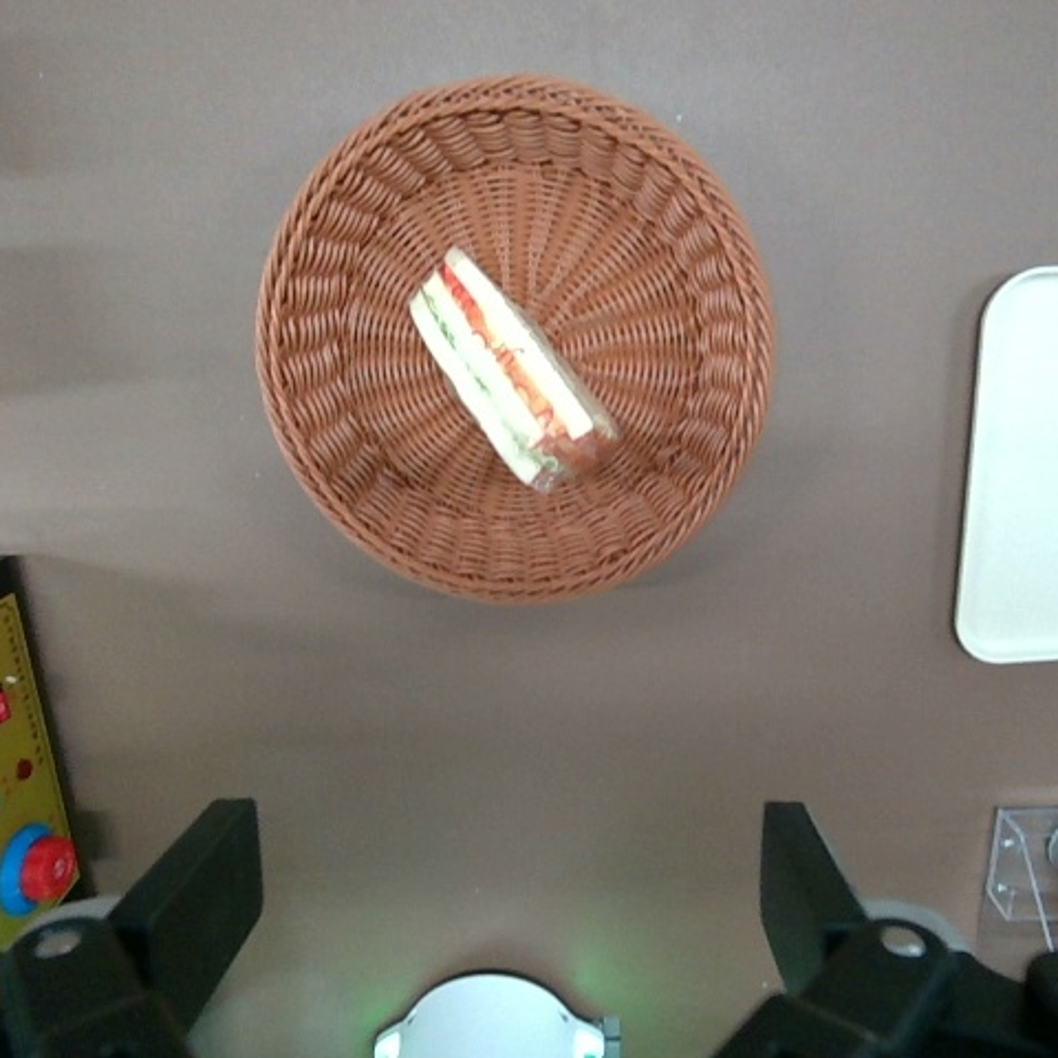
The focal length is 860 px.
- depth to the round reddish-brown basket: 50.1 centimetres
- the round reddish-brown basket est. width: 29.0 centimetres
